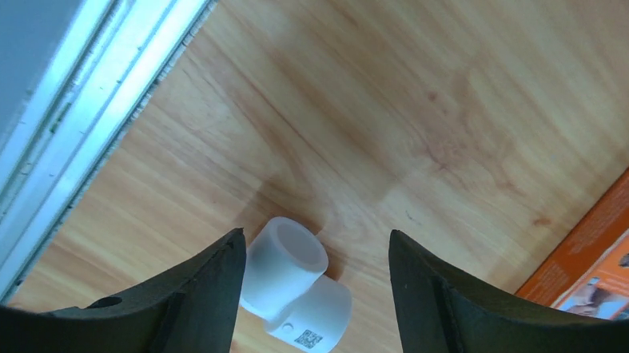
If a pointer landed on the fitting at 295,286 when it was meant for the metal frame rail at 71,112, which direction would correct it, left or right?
left

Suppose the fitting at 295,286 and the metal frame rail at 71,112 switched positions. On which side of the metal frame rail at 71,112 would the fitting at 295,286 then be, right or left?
left

